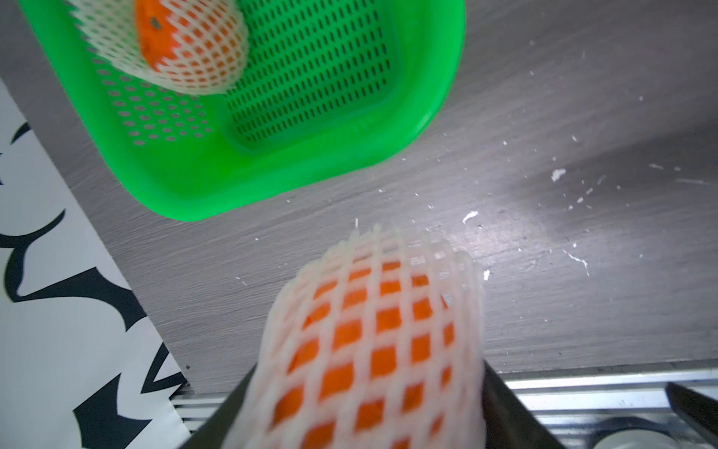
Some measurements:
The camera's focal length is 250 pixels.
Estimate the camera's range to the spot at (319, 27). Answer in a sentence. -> It's about 8.4 in away.
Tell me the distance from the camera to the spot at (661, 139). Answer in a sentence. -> The spot at (661, 139) sits about 7.3 in away.
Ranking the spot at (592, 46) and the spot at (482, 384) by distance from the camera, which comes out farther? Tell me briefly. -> Farther: the spot at (592, 46)
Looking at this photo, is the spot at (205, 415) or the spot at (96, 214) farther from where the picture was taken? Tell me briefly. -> The spot at (205, 415), I'd say.
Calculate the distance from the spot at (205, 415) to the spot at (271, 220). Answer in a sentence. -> My estimate is 15.8 in.
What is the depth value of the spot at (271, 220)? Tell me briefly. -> Approximately 11.3 in.
